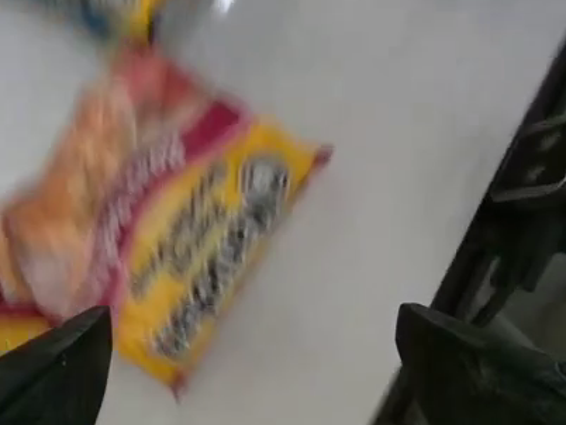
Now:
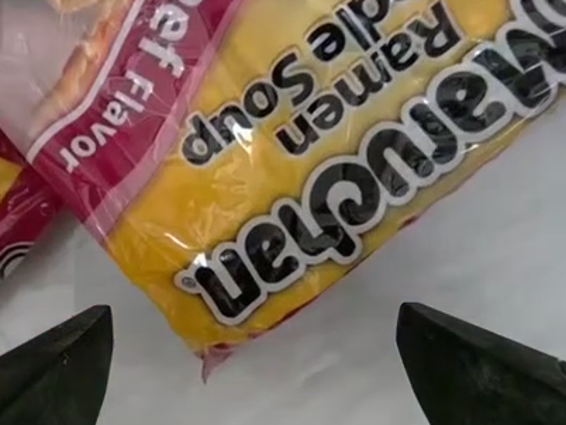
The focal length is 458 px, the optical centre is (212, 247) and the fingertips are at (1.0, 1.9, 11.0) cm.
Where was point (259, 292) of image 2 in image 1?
[184, 345]
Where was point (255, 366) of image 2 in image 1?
[205, 386]
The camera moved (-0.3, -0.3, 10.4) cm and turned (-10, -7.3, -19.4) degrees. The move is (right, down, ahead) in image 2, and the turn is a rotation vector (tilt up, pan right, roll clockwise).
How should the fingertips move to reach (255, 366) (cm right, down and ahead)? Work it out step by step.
Same point in image 1: (205, 386)
Lens distortion: small
With the camera's turn undone = (205, 386) rotated by (10, 7.3, 19.4) degrees = (231, 304)
Shift in y = 304 - 366 = -62 px
Pixels from centre = 304 - 247 = 57 px
Depth = (focal length * move down - pixels from centre * move ahead) / shift = (458 * (-0.3) - 57 * 10.4) / (-62) = (-137.4 - 592.8) / (-62) = -730.2 / (-62) = 11.8 cm
Right of the camera = (x - centre x) * depth / focal length = (255 - 212) * 11.8 / 458 = 1.1 cm
Down from the camera = (y - centre y) * depth / focal length = (366 - 247) * 11.8 / 458 = 3.1 cm
From the fingertips = (right, down, depth) - fingertips = (1.1, 3.1, 11.8) - (1.0, 1.9, 11.0) = (0.1, 1.2, 0.8) cm
Is that point where the fingertips would close? maybe
